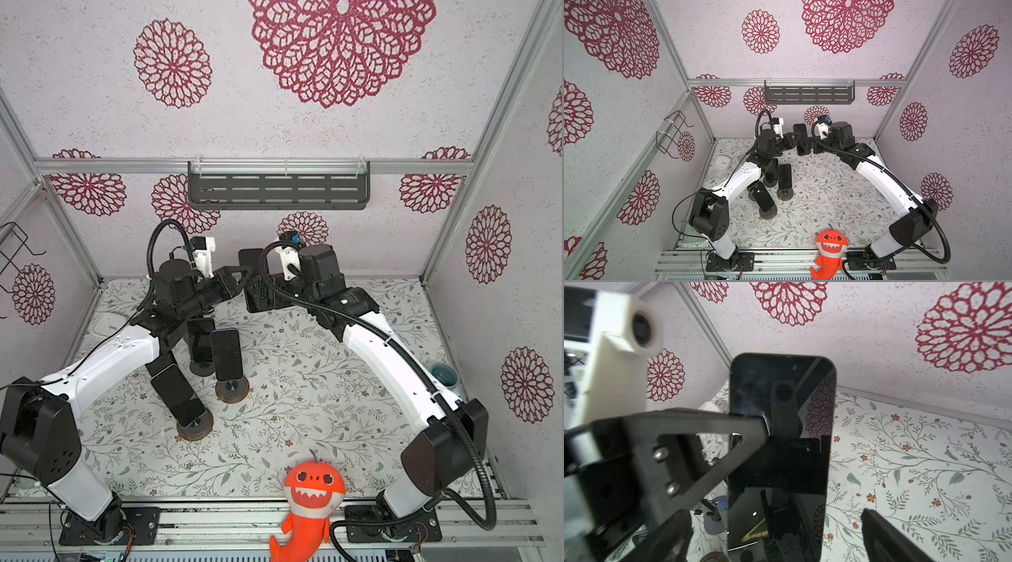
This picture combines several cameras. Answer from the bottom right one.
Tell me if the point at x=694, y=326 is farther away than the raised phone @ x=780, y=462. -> Yes
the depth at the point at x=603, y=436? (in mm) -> I'd estimate 82 mm.
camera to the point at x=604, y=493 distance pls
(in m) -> Approximately 0.084 m.
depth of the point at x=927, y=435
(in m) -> The camera is 0.422 m from the point at x=927, y=435.
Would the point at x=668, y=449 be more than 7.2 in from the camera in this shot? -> No
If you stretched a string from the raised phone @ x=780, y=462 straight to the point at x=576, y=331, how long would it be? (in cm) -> Somewhere around 14.5 cm.
